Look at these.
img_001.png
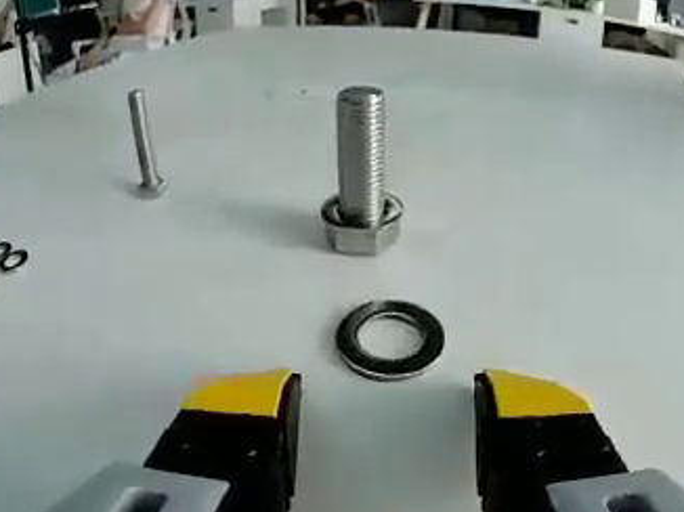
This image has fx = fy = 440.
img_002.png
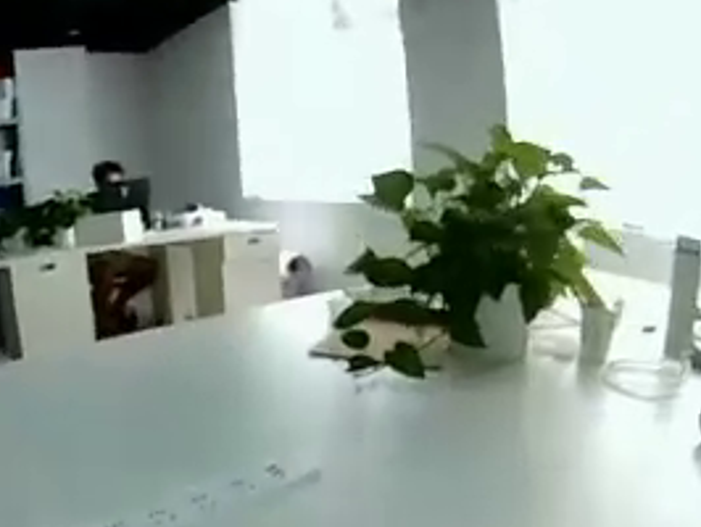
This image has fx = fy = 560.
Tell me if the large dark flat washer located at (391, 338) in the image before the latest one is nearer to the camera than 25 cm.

yes

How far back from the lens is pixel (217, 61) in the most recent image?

approximately 425.5 cm

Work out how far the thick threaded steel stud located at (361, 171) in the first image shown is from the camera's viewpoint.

approximately 17.1 cm

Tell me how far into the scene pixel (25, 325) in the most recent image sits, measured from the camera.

approximately 238.5 cm

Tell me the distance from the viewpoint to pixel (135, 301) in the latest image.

approximately 322.7 cm

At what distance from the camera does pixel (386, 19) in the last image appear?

approximately 307.5 cm

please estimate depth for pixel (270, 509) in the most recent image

approximately 42.9 cm

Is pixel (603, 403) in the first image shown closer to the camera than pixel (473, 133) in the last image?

yes

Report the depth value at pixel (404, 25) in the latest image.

approximately 293.0 cm

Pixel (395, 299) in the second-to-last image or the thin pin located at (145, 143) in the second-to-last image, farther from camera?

the thin pin located at (145, 143) in the second-to-last image

